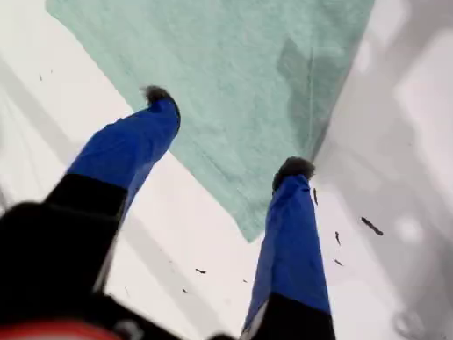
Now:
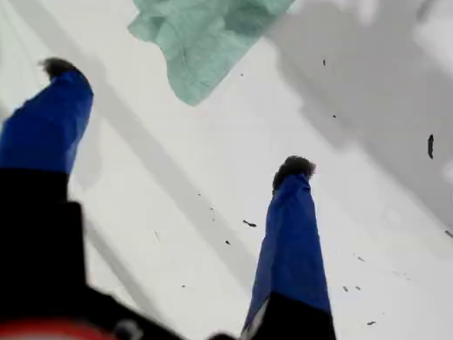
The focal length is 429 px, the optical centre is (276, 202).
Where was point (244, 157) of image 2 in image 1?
[193, 216]
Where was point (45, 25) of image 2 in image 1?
[44, 126]
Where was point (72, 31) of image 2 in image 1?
[65, 129]
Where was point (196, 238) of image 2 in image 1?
[159, 289]
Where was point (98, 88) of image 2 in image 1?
hidden
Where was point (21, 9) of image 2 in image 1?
[26, 115]
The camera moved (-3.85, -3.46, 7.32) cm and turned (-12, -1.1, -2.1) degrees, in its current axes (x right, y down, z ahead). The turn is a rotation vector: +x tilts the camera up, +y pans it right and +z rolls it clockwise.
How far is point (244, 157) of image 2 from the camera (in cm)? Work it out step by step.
In image 1: (193, 216)
Lens distortion: small
Without the rotation = (193, 216) rotated by (12, 1.1, 2.1) degrees = (201, 123)
Shift in x = 201 − 244 = -43 px
Pixels from centre = 201 − 276 = -75 px
Depth = (focal length × move right − pixels from centre × move ahead) / shift = (429 × (-3.85) − (-75) × 7.32) / (-43) = (-1651.65 − (-549)) / (-43) = -1102.65 / (-43) = 25.6 cm
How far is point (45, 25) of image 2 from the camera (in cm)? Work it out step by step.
In image 1: (44, 126)
Lens distortion: small
Without the rotation = (44, 126) rotated by (12, 1.1, 2.1) degrees = (45, 21)
Shift in y = 21 − 25 = -4 px, too small to triangulate
Estimated depth ≈ 31.6 cm
